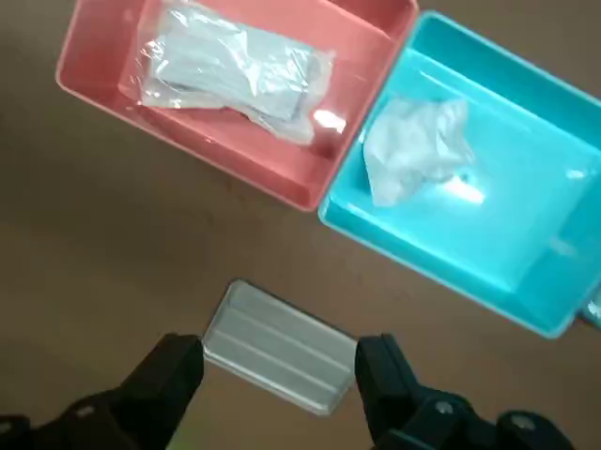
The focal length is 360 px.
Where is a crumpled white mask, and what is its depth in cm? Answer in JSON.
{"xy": [413, 151], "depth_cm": 42.1}
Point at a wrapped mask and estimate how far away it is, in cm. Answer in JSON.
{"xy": [235, 70], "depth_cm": 45.0}
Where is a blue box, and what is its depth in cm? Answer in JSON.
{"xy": [526, 245], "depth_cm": 47.7}
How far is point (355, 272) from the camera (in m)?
0.506
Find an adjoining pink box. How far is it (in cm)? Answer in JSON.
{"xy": [109, 70], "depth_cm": 43.4}
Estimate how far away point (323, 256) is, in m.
0.504
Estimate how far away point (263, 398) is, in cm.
56.3
